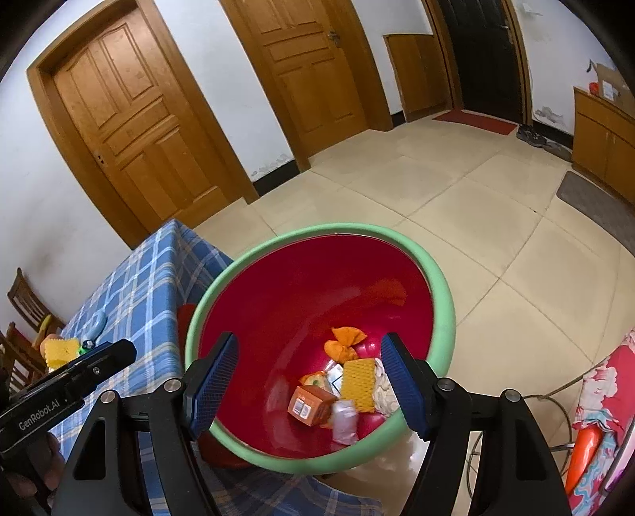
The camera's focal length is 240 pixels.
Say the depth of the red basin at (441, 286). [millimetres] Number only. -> 149
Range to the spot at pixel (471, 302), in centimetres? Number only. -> 65.0
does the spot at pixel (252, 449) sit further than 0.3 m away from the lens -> no
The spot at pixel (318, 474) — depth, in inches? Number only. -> 4.4
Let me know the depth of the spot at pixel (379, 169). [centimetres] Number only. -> 136.4
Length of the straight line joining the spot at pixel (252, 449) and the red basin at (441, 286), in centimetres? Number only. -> 17.6
